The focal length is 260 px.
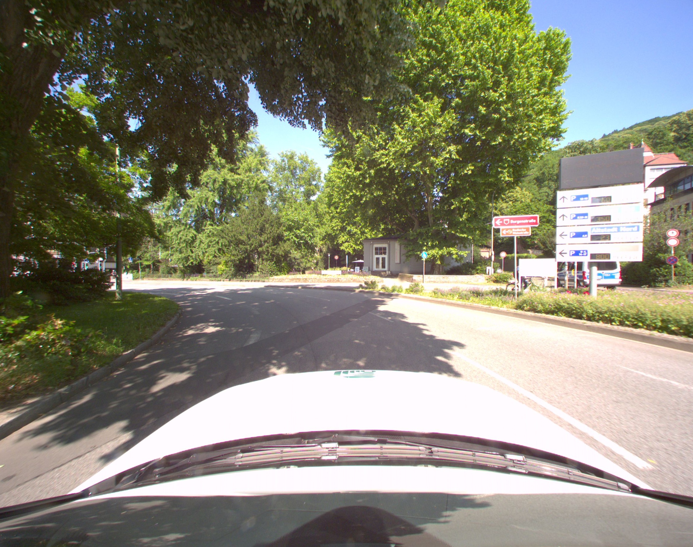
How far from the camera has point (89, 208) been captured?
565 cm

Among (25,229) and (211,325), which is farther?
(211,325)

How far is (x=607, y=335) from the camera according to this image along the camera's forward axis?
578cm

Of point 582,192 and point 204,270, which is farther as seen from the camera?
point 204,270

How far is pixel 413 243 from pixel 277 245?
685 inches

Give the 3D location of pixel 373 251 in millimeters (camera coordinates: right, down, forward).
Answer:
(3266, -2993, 38427)

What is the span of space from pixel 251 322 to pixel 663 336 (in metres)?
9.81

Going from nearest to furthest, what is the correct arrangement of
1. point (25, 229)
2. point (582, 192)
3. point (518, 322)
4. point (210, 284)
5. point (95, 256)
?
point (25, 229)
point (518, 322)
point (582, 192)
point (95, 256)
point (210, 284)

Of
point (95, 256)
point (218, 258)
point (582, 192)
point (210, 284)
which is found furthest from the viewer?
point (218, 258)

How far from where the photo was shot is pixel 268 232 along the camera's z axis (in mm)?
31039

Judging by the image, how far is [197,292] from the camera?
760 inches

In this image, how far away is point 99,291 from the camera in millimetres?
13690

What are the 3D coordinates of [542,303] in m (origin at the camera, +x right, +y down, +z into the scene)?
(5.96, 0.97, 8.09)

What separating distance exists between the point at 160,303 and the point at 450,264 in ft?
107

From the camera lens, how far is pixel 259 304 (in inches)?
487

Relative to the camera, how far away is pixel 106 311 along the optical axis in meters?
9.15

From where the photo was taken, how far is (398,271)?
37.3 m

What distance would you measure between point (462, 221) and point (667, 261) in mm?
14506

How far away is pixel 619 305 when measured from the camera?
632 centimetres

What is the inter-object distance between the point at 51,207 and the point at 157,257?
1739 inches

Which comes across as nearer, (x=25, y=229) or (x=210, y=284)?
(x=25, y=229)

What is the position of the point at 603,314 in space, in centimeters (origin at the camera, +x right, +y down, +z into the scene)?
(632, 106, 650)

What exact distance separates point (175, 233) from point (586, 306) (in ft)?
139
